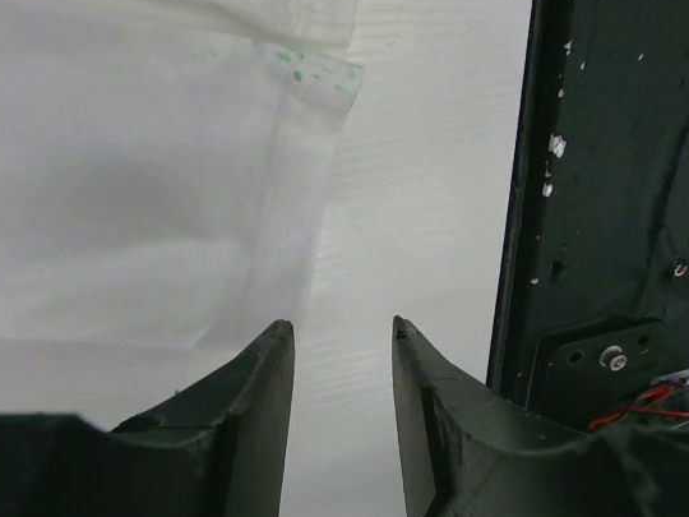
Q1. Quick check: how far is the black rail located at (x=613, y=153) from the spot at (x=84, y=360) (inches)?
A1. 8.9 in

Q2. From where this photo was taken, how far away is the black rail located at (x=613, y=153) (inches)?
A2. 8.2 in

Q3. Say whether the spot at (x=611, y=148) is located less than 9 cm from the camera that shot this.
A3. no

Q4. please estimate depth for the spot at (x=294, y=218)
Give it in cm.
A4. 18.3 cm

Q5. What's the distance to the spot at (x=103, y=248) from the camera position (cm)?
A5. 16.8 cm

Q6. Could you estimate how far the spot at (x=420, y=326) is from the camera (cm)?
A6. 22.4 cm

